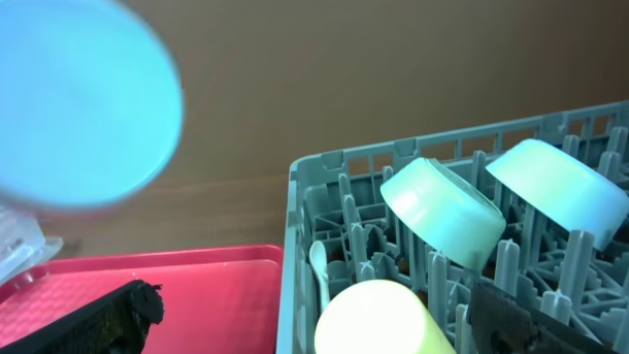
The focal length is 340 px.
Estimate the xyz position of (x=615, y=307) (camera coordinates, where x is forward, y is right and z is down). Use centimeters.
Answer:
(26.8, 23.9, 10.3)

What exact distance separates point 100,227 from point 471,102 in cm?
67.4

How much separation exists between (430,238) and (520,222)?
153 mm

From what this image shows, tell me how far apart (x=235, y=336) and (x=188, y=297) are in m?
0.09

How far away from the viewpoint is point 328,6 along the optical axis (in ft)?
1.70

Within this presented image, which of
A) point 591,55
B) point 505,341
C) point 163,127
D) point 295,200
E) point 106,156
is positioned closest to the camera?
point 505,341

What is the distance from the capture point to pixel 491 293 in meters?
0.09

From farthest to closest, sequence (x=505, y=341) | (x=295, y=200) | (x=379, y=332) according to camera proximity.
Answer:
(x=295, y=200)
(x=379, y=332)
(x=505, y=341)

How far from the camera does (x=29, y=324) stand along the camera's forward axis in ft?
1.24

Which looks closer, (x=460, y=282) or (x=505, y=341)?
(x=505, y=341)

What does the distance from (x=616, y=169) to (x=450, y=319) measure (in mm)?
241

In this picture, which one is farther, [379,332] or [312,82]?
[312,82]

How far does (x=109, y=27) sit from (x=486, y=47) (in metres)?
0.51

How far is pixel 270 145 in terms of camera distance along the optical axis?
2.068 feet

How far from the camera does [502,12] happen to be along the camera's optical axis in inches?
19.73

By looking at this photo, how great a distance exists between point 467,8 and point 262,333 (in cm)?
52.6

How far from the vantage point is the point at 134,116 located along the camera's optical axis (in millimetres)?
268

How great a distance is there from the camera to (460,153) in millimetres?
417

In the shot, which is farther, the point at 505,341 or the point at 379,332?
the point at 379,332

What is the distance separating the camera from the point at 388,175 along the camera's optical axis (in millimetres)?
423

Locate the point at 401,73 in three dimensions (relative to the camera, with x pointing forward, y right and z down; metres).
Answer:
(0.552, 0.144, -0.170)

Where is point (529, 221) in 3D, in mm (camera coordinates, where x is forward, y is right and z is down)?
(293, 188, 39)

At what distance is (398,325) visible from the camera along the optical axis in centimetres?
15.0
